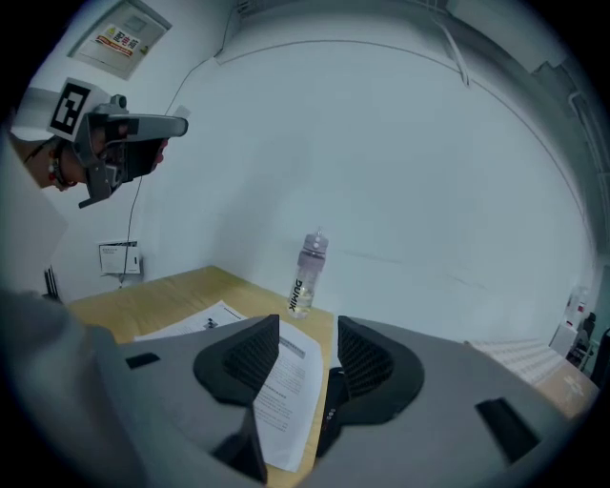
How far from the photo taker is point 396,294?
0.48 metres

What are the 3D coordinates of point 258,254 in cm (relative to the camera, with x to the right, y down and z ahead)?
(-20.1, 4.1, 58.7)

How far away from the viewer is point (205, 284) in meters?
0.47

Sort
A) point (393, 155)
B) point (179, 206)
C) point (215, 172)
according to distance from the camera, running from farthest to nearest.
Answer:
point (179, 206) → point (215, 172) → point (393, 155)

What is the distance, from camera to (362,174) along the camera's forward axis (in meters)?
0.47

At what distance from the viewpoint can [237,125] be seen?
21.94 inches

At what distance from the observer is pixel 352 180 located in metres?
0.48

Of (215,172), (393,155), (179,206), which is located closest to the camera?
(393,155)

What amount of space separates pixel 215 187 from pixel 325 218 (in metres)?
0.55

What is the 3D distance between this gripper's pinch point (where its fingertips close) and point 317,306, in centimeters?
48.3

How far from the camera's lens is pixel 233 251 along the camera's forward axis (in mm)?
616

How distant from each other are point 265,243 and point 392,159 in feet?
1.93

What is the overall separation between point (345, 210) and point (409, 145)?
14.60 inches

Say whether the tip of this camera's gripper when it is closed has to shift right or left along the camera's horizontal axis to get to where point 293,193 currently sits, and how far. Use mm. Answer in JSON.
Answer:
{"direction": "left", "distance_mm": 45}

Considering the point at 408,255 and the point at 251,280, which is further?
the point at 251,280

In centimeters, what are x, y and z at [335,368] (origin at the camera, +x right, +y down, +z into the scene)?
(13.1, 57.9, 54.3)

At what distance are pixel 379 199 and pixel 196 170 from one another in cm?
91.6

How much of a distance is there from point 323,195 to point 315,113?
368 millimetres

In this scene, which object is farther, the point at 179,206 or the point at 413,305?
the point at 179,206

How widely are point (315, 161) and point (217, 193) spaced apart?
481mm

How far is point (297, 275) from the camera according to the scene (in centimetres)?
44.2

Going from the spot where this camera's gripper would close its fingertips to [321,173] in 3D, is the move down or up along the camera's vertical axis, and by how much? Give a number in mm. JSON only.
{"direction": "up", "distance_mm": 314}

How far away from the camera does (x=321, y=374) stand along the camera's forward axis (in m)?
0.25

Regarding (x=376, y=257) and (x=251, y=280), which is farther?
(x=251, y=280)

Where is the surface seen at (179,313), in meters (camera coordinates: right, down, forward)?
(-0.344, 0.187, 0.293)

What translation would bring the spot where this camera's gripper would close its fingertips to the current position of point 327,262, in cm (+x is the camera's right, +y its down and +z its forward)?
(8.3, 1.5, 41.6)

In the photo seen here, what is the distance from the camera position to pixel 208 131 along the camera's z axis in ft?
1.96
